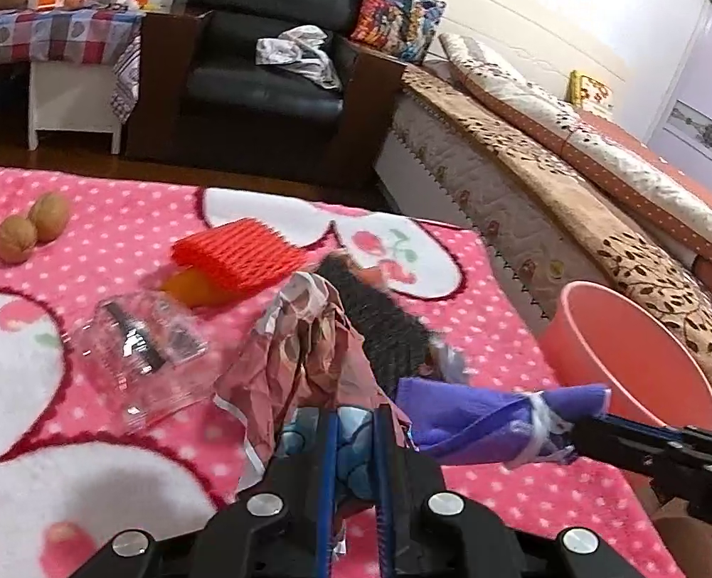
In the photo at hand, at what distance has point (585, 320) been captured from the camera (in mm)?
453

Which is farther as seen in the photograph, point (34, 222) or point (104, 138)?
point (104, 138)

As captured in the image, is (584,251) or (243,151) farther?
(243,151)

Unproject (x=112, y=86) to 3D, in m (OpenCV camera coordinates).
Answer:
(-0.818, -0.696, 1.202)

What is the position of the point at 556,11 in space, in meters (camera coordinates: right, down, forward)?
(1.129, -1.587, 1.922)

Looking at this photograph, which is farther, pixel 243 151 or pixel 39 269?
pixel 243 151

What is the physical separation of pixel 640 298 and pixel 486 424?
593 millimetres

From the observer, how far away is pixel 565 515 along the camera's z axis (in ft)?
0.734

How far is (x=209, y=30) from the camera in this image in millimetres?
1444

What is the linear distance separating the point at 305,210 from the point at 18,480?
0.316 m

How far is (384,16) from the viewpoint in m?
1.612

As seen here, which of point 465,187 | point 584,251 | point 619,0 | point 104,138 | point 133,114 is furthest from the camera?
point 619,0

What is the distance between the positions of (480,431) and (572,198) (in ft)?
2.634

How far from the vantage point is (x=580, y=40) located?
2016mm

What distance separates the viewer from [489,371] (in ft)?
1.042

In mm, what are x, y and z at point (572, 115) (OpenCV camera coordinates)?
(645, -524, 1121)

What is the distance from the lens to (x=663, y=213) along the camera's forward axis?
782 mm

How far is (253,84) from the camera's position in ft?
4.317

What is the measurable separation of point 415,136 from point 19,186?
4.091ft

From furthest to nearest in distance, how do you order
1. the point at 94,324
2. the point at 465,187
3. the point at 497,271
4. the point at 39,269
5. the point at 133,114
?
1. the point at 133,114
2. the point at 465,187
3. the point at 497,271
4. the point at 39,269
5. the point at 94,324

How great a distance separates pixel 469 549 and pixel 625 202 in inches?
41.93

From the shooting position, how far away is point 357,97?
55.72 inches

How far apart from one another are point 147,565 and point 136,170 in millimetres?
1537
